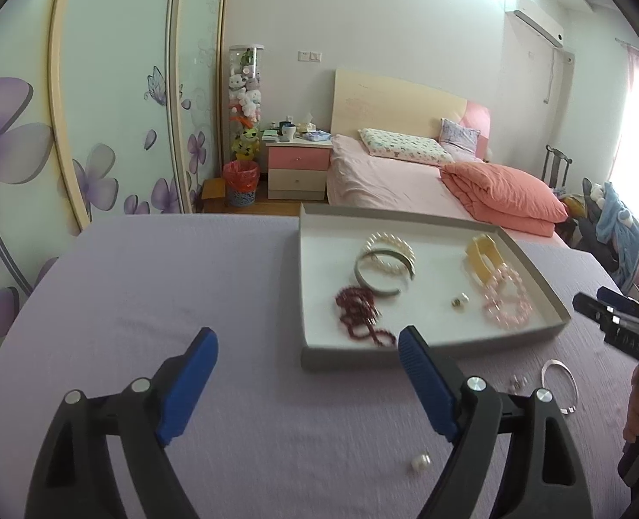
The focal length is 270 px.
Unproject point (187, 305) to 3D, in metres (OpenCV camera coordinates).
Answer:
(-0.125, 0.044, 0.228)

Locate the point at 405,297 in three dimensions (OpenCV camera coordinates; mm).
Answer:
(90, 39, 266)

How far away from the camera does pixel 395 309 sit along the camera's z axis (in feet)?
0.825

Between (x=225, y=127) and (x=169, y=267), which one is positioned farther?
(x=225, y=127)

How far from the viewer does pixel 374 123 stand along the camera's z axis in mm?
1905

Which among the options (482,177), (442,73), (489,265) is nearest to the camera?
(489,265)

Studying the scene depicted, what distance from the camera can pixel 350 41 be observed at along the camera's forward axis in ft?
5.030

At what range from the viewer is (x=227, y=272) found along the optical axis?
0.883 ft

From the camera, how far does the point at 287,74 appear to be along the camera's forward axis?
1677mm

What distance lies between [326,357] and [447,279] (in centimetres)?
19.5

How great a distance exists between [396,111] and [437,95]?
1.379 ft

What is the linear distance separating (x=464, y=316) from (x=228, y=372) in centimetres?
23.7

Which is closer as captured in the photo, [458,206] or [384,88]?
[458,206]

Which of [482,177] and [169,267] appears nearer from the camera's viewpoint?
[169,267]

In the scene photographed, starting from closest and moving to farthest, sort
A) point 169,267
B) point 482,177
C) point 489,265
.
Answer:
point 169,267, point 489,265, point 482,177

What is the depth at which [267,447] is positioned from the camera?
142 millimetres

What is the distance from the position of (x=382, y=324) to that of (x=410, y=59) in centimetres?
229.2

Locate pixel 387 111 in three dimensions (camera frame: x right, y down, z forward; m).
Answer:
(0.551, -1.181, 1.845)

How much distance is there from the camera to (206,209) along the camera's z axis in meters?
1.537

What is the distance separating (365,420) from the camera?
16.4 cm

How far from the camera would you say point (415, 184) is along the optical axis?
137.4cm

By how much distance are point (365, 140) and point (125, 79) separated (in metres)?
1.556

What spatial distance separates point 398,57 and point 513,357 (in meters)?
2.268
